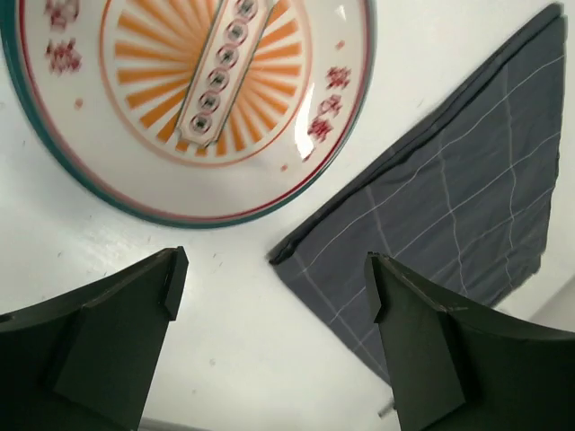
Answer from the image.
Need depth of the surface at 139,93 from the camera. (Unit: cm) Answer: Roughly 19.5cm.
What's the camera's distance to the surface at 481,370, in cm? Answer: Roughly 6.4cm.
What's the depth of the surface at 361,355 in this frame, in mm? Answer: Roughly 480mm.
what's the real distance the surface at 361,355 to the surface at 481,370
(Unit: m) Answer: Roughly 0.450m.
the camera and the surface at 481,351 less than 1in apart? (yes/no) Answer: No.
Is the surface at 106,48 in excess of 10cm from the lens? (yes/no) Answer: Yes.
